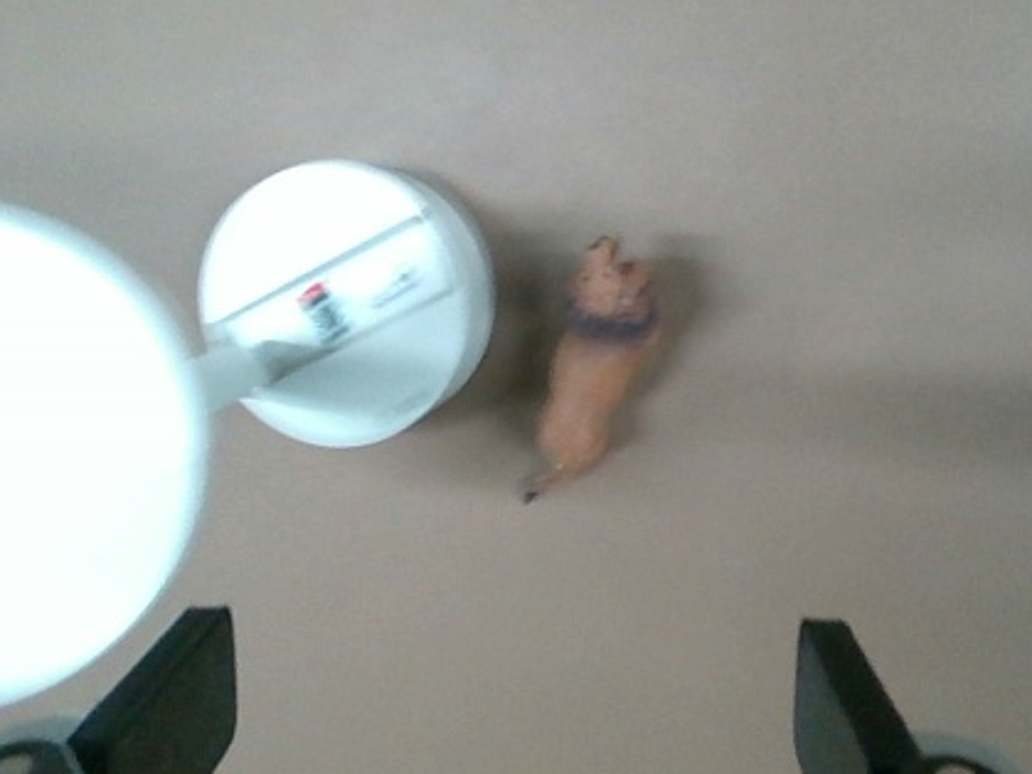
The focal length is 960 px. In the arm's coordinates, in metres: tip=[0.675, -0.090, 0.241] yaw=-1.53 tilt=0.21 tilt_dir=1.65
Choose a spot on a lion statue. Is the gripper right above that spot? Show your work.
Lion statue: at (594, 370)
Where the gripper would land: (676, 401)
Gap right in the picture ~ -0.022 m
Gap up in the picture ~ 0.023 m
Picture right, in the arm's axes = (cos(yaw), sin(yaw)) = (cos(-1.53), sin(-1.53)) = (0.041, -0.999)
Picture up, in the arm's axes = (-sin(yaw), cos(yaw)) = (0.999, 0.041)
Move = gap right * picture right + gap up * picture up = -0.022 * (0.041, -0.999) + 0.023 * (0.999, 0.041) = (0.022, 0.023) m
Target = tip + move = (0.675, -0.090) + (0.022, 0.023) = (0.697, -0.067) m
Distance to move = sqrt(0.022**2 + 0.023**2) = 0.032 m
Lined up (within 0.02 m)? 0.032 >= 0.02, so no
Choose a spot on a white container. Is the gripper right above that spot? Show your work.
White container: at (350, 301)
Where the gripper would land: (676, 401)
Gap right in the picture ~ -0.130 m
Gap up in the picture ~ 0.045 m
Picture right, in the arm's axes = (cos(yaw), sin(yaw)) = (cos(-1.53), sin(-1.53)) = (0.041, -0.999)
Picture up, in the arm's axes = (-sin(yaw), cos(yaw)) = (0.999, 0.041)
Move = gap right * picture right + gap up * picture up = -0.130 * (0.041, -0.999) + 0.045 * (0.999, 0.041) = (0.040, 0.132) m
Target = tip + move = (0.675, -0.090) + (0.040, 0.132) = (0.715, 0.042) m
Distance to move = sqrt(0.040**2 + 0.132**2) = 0.138 m
Lined up (within 0.02 m)? 0.138 >= 0.02, so no
